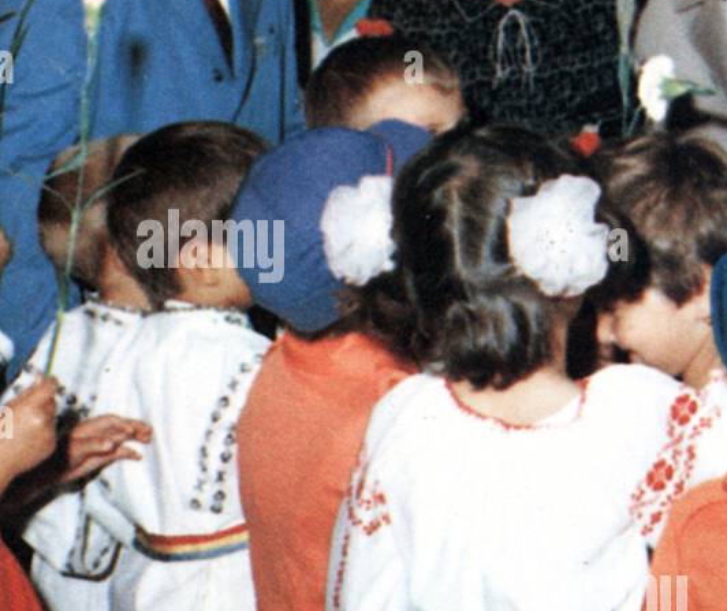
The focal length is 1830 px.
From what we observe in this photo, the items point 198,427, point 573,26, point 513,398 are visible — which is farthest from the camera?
point 573,26

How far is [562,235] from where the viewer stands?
208cm

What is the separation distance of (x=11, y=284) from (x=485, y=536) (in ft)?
4.05

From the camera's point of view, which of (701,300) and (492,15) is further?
(492,15)

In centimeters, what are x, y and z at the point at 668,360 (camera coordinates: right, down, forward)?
(40, 7, 247)

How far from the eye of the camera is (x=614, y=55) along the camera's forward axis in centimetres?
345

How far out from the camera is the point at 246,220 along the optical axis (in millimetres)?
2539

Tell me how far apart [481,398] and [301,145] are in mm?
481

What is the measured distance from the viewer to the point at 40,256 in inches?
122

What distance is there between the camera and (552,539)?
2.16 meters

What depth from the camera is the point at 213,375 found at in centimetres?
266

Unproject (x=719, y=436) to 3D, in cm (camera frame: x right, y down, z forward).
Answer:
(42, 16, 223)

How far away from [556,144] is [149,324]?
73cm

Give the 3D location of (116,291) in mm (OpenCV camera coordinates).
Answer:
(-379, -21, 2802)

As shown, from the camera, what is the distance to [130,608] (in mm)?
2762

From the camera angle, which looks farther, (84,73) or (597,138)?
(84,73)

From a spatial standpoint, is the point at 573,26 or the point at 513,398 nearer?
the point at 513,398

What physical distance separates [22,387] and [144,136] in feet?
1.47

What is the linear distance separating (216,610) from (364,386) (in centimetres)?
44

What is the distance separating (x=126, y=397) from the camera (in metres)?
2.71

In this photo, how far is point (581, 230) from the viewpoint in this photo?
208 centimetres

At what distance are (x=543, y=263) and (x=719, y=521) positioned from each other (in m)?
0.35

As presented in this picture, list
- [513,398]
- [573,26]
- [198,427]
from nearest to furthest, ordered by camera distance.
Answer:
[513,398] < [198,427] < [573,26]
